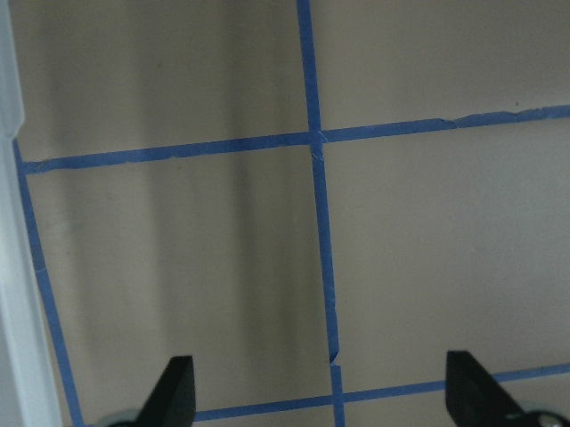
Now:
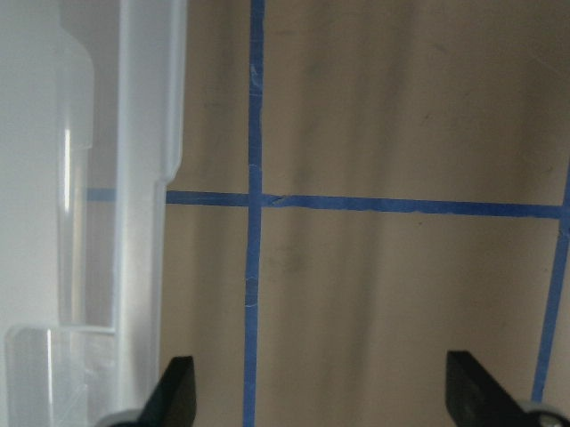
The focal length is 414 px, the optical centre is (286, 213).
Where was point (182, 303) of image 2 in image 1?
out of view
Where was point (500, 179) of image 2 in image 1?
[243, 114]
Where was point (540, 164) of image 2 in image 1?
[278, 94]
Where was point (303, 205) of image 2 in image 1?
[64, 166]
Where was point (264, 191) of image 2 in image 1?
[23, 159]
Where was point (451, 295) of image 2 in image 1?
[226, 232]
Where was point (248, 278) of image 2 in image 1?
[31, 245]
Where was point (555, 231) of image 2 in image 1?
[308, 156]
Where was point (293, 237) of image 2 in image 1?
[63, 198]
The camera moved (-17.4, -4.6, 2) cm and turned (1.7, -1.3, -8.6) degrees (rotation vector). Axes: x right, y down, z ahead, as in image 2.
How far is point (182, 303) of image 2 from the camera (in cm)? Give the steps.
Match in image 1: out of view, so can't triangulate
Depth ≈ 32.8 cm
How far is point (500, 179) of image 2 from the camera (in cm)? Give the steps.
Match in image 1: (243, 114)
Lens distortion: small
With the camera's turn undone = (243, 114) rotated by (-1.7, 1.3, 8.6) degrees = (267, 122)
Shift in x = 267 - 500 = -233 px
Pixels from centre = 267 - 286 = -19 px
Depth = (focal length * move right - pixels from centre * move ahead) / shift = (414 * (-17.4) - (-19) * 2) / (-233) = (-7203.6 - (-38)) / (-233) = -7165.6 / (-233) = 30.8 cm
